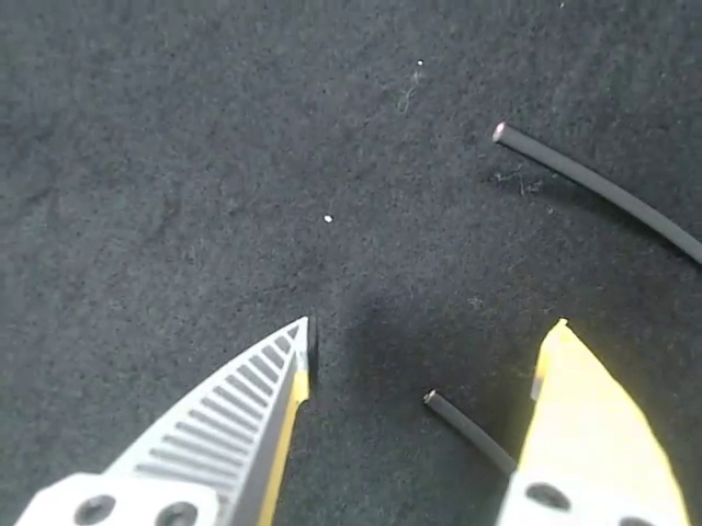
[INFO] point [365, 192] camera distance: 14.5 cm
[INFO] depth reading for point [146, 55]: 14.1 cm
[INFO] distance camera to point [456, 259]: 14.6 cm
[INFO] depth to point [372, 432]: 15.0 cm
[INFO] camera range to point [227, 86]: 14.2 cm
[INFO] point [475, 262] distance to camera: 14.7 cm
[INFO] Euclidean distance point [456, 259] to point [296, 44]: 7.7 cm
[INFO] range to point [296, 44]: 14.2 cm
